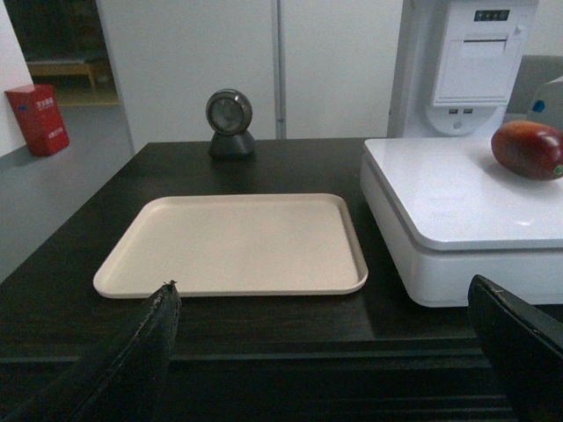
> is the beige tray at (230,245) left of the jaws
yes
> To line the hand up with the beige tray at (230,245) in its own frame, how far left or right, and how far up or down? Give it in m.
Move 0.085 meters left and 0.196 meters down.
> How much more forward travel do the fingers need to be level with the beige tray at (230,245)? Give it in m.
Around 0.306 meters to go.
